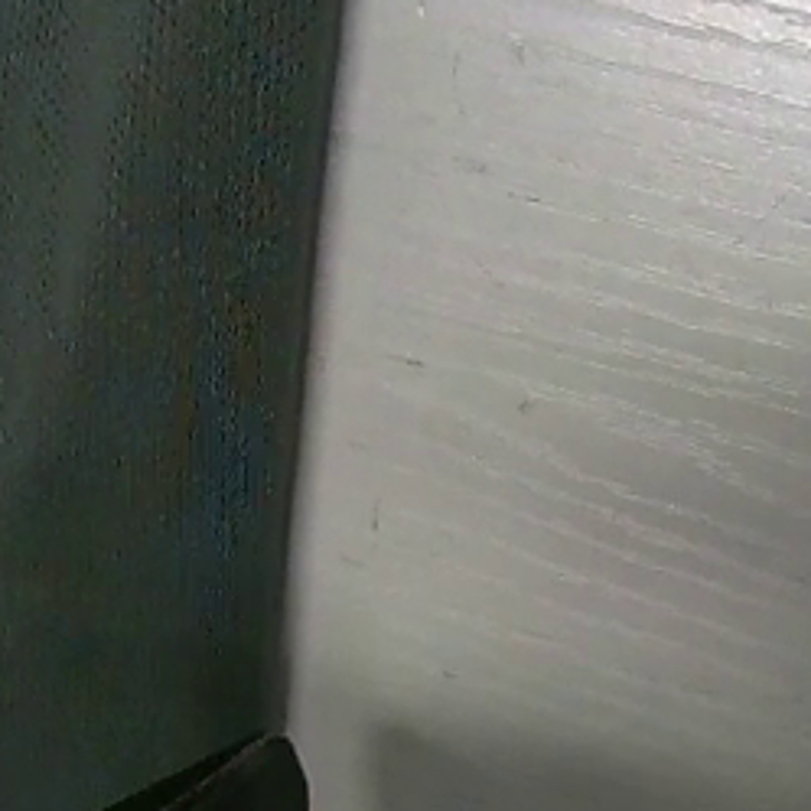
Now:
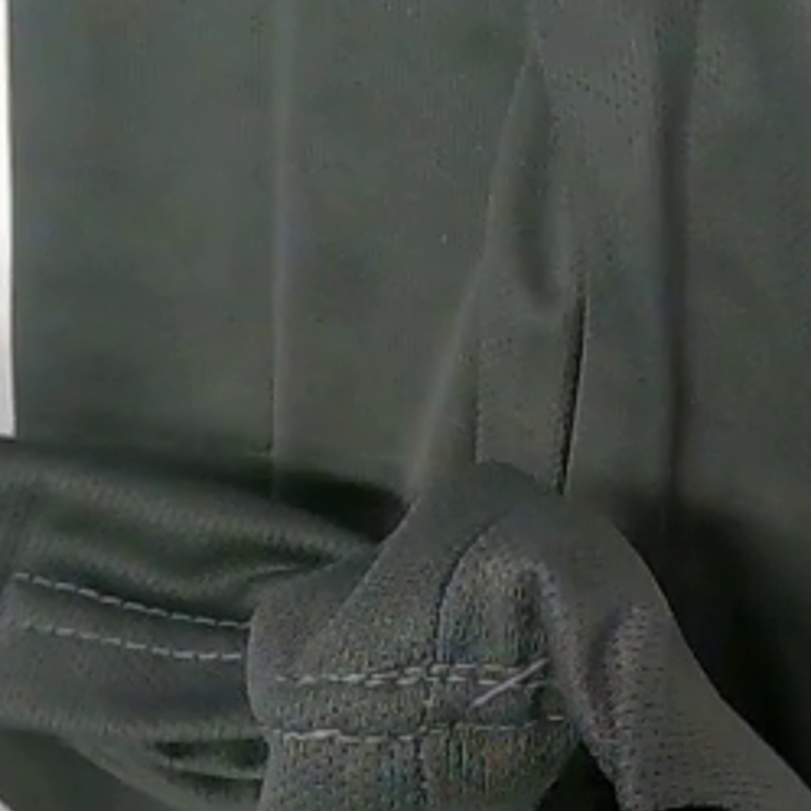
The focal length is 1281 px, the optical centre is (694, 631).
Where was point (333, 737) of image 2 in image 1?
out of view
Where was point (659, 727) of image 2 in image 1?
moved
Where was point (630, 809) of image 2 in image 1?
on the gripper
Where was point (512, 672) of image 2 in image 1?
out of view
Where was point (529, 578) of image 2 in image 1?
out of view
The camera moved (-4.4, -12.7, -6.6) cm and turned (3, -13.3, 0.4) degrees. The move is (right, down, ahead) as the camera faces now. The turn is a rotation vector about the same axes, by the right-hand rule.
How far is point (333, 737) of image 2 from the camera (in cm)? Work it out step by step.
In image 1: out of view, so can't triangulate
Depth ≈ 13.9 cm
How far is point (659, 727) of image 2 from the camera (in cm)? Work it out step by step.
In image 1: it moved, so can't triangulate
Depth ≈ 12.6 cm
